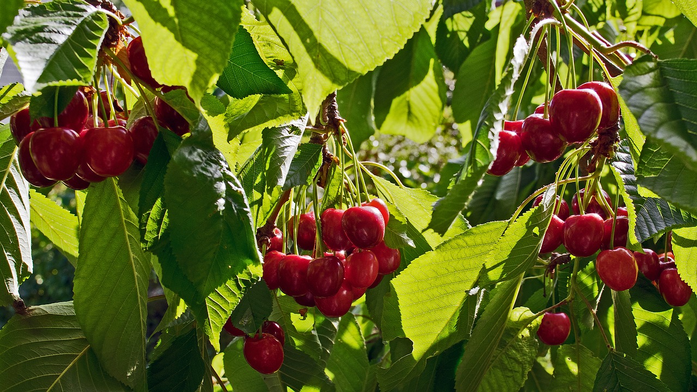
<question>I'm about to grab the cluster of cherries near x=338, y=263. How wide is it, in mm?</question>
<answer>64 millimetres</answer>
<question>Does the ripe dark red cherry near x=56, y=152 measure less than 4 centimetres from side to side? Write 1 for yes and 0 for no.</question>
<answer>1</answer>
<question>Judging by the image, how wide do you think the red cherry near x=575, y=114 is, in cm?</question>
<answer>2.4 centimetres</answer>
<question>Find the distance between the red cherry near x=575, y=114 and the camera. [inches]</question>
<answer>12.9 inches</answer>
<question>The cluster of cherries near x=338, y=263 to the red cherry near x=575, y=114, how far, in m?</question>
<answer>0.134 metres</answer>
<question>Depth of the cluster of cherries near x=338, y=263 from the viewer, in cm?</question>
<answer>37.4 centimetres</answer>
